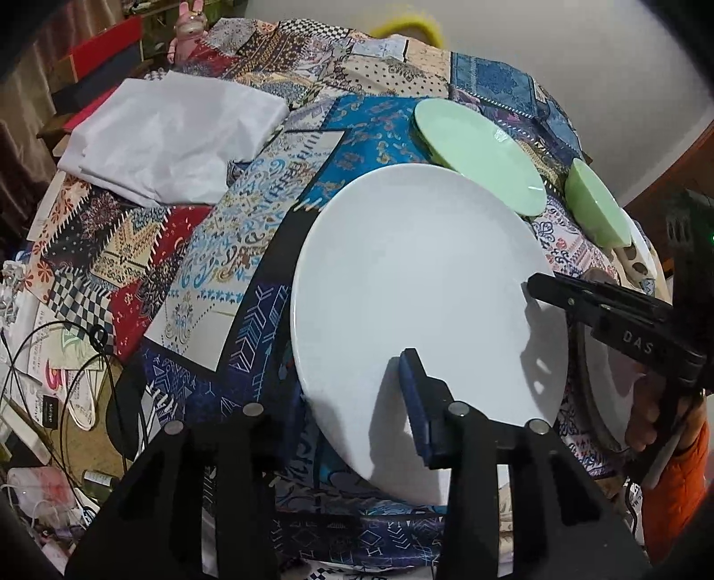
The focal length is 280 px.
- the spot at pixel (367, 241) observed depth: 0.135 metres
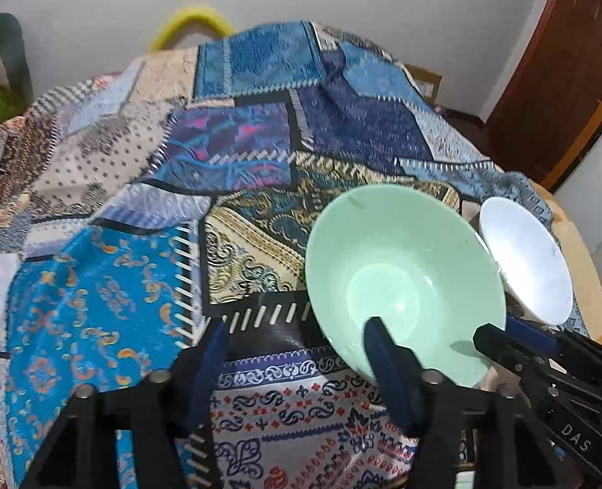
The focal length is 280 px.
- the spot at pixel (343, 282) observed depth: 0.184 metres
